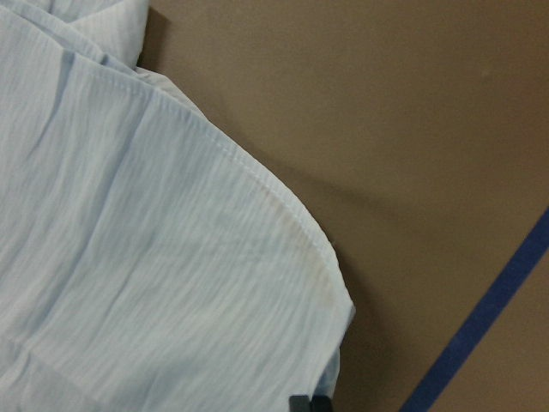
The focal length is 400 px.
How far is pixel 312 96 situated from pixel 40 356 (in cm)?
20.3

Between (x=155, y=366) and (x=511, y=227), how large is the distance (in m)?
0.18

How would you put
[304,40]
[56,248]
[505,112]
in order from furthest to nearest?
[56,248]
[304,40]
[505,112]

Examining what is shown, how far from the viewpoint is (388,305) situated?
18.6 centimetres

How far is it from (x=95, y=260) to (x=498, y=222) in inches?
7.94

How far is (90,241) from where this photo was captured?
215mm

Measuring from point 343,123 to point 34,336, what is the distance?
0.20 m

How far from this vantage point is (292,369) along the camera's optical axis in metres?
0.18

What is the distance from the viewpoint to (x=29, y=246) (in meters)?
0.23

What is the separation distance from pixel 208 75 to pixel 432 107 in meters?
0.11

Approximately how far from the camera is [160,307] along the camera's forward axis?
0.21 m

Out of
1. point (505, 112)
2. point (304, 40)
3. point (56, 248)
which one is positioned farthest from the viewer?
point (56, 248)

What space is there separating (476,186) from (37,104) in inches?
9.30

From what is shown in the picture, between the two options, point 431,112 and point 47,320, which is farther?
point 47,320

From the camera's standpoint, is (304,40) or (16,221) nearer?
(304,40)

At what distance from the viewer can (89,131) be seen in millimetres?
216

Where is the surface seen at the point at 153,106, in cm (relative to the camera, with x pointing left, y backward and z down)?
(6.4, -20.7, -5.2)

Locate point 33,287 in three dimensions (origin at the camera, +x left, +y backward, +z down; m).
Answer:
(0.136, -0.222, 0.046)

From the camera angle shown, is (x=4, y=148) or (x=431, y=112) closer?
(x=431, y=112)

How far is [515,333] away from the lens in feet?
0.57

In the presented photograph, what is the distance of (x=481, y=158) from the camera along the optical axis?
0.18 metres

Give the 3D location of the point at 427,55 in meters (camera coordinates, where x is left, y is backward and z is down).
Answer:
(-0.071, -0.185, -0.070)

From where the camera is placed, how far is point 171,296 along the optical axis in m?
0.20
